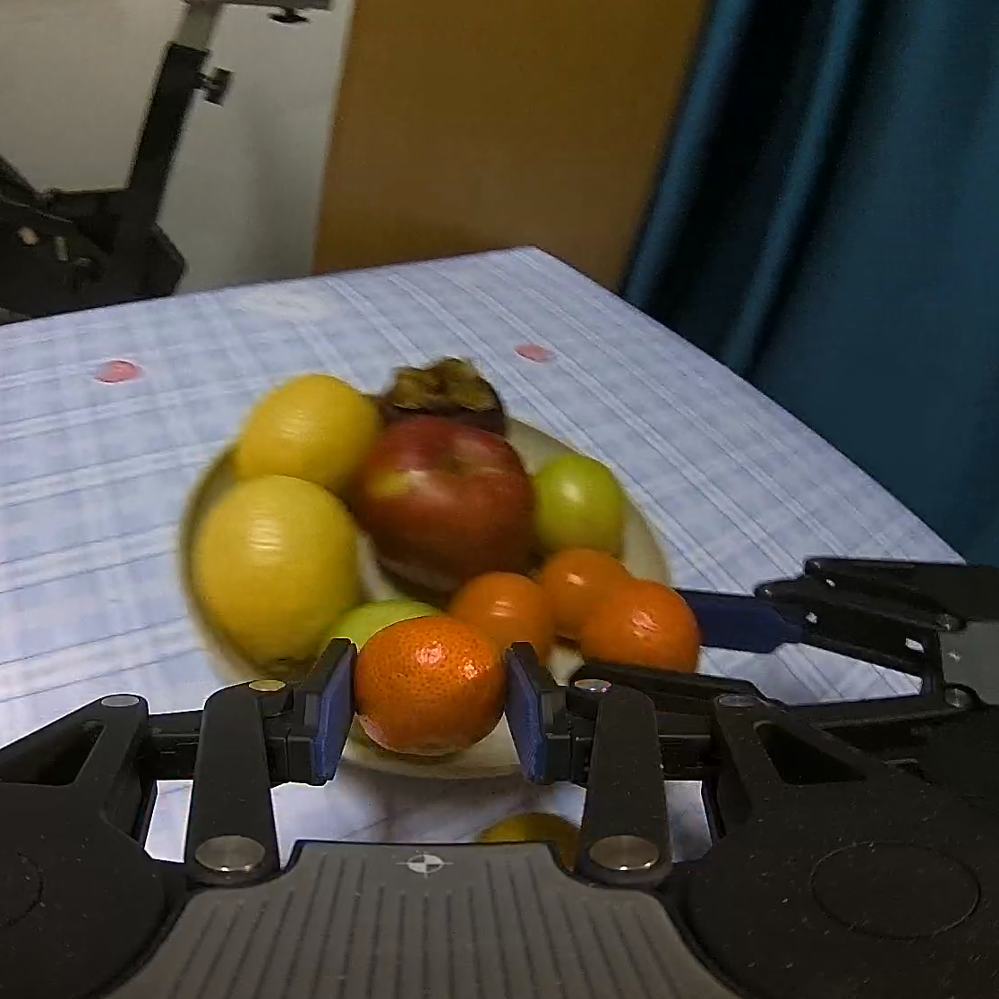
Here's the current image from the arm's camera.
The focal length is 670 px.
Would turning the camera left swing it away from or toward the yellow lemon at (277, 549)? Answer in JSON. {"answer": "toward"}
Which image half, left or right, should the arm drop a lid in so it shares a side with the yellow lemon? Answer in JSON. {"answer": "left"}
